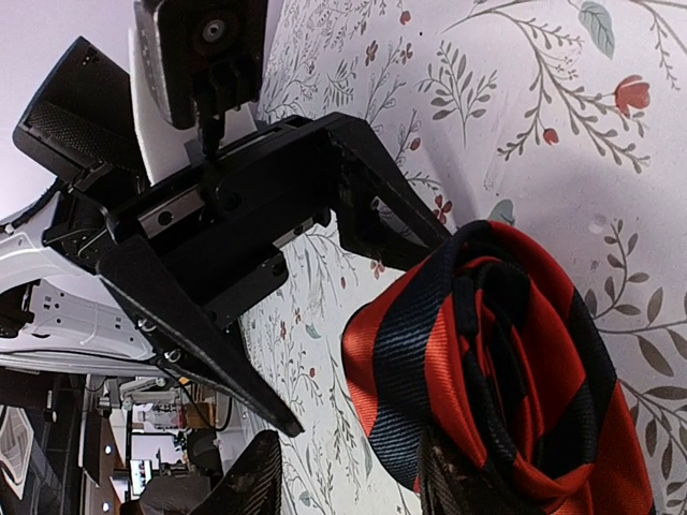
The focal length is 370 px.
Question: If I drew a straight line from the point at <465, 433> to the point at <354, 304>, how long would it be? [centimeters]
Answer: About 14.6 cm.

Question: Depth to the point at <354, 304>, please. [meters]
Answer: About 0.211 m.

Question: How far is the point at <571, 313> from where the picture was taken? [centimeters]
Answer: About 8.2 cm.

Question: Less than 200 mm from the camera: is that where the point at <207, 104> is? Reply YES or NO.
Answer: YES.

